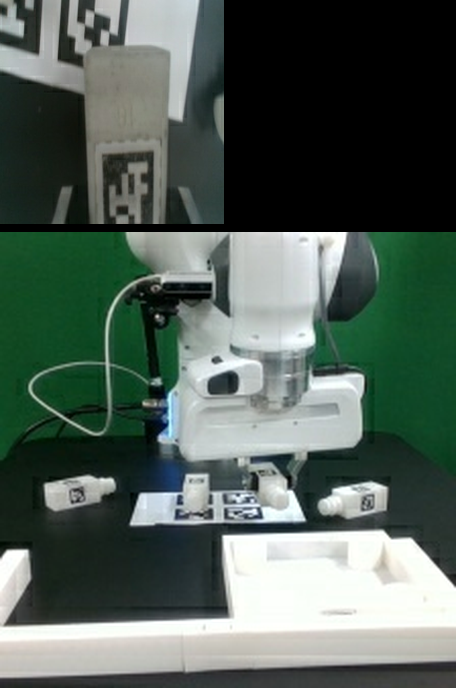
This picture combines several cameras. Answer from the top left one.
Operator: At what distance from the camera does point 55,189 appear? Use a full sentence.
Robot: The camera sees point 55,189 at a depth of 5.3in.
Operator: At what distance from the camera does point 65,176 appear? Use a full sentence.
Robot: The camera sees point 65,176 at a depth of 5.3in.
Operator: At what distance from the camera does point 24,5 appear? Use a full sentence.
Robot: The camera sees point 24,5 at a depth of 4.7in.
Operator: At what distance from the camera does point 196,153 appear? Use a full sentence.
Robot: The camera sees point 196,153 at a depth of 5.3in.
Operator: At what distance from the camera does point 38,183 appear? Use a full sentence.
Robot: The camera sees point 38,183 at a depth of 5.3in.
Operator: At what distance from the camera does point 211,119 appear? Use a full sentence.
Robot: The camera sees point 211,119 at a depth of 5.2in.
